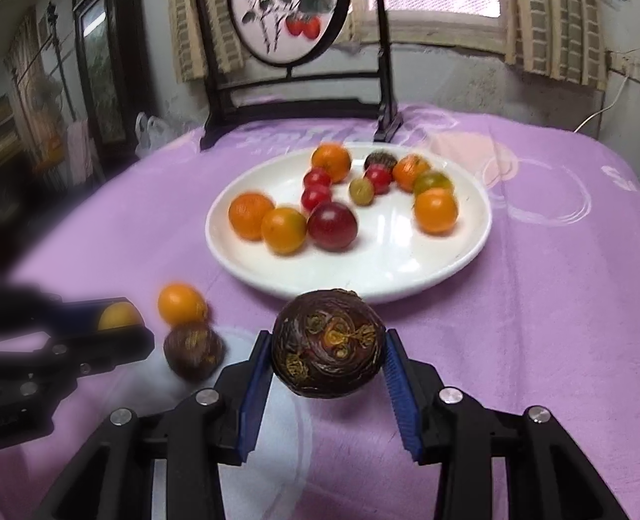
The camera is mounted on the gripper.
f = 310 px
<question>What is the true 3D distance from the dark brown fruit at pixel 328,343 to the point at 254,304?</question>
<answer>Approximately 13 cm</answer>
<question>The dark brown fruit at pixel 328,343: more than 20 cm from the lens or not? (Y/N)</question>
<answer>N</answer>
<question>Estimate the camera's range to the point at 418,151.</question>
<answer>Approximately 32 cm</answer>
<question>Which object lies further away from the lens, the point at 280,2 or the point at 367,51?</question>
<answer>The point at 367,51</answer>
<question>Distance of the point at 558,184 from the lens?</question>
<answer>Approximately 27 cm</answer>
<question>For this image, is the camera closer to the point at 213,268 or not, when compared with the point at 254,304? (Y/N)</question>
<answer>N</answer>
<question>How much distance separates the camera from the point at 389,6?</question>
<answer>Approximately 76 cm</answer>
